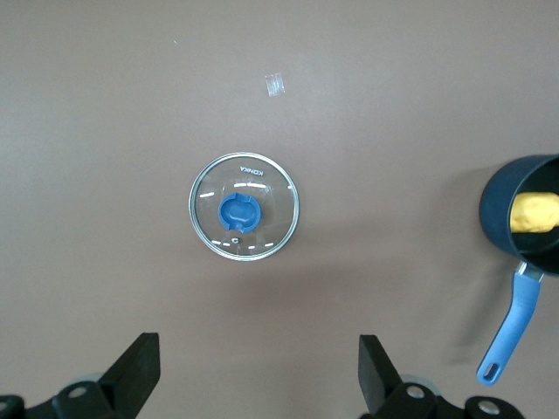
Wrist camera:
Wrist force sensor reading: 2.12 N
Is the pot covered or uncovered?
Uncovered
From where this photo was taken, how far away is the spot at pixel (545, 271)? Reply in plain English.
That's 45.0 centimetres.
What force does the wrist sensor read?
2.12 N
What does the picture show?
A round glass lid with a blue knob lies on a plain surface, with a blue pot holding something yellow at the right and black gripper parts at the bottom.
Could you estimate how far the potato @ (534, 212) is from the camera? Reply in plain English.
47.5 centimetres.
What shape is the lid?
Round
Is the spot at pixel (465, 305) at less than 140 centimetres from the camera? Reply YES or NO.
YES.
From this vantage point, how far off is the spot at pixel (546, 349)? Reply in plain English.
The camera is 55.6 centimetres from the spot at pixel (546, 349).
